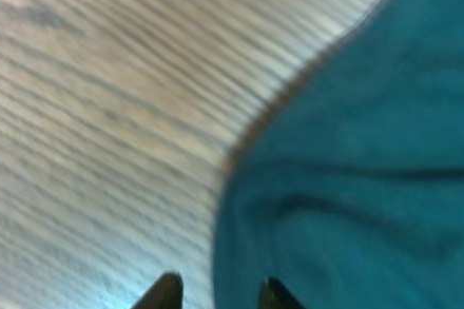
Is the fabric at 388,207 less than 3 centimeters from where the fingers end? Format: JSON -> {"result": false}
